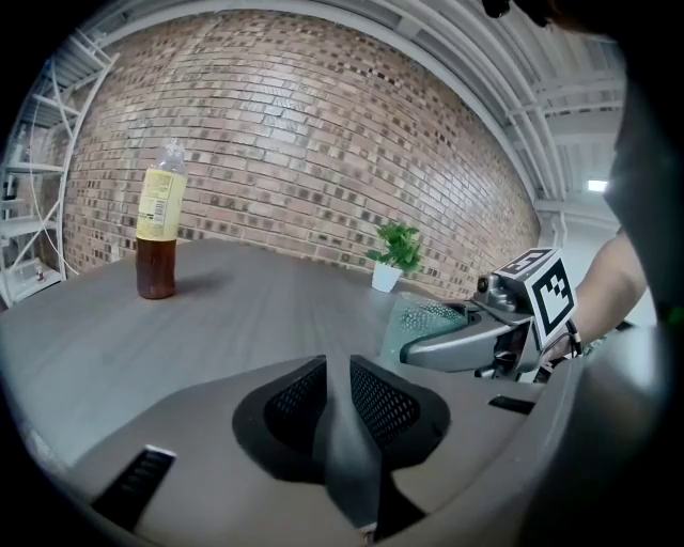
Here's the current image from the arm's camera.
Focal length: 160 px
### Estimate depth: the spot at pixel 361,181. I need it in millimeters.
735 mm

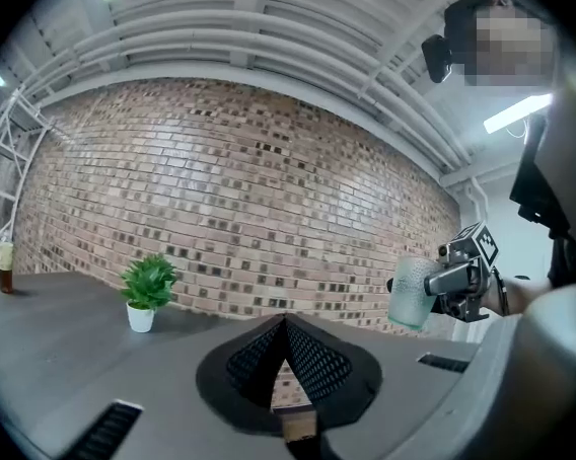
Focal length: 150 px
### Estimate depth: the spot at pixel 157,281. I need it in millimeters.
404 mm

